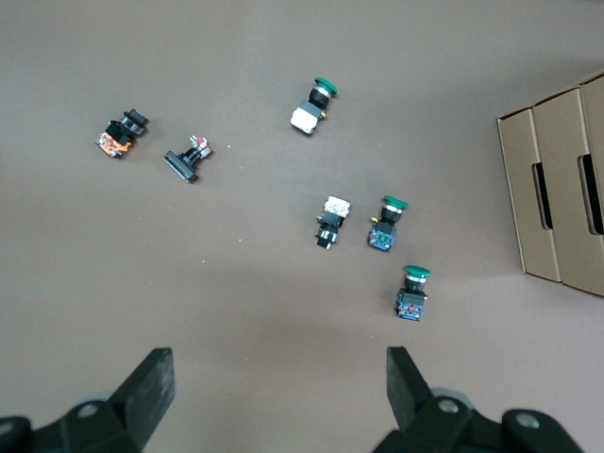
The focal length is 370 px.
camera-to-spot at x=81, y=109 distance:
22.2 inches
camera-to-spot at x=575, y=371 distance:
22.3 inches
camera-to-spot at x=284, y=127 distance:
21.9 inches
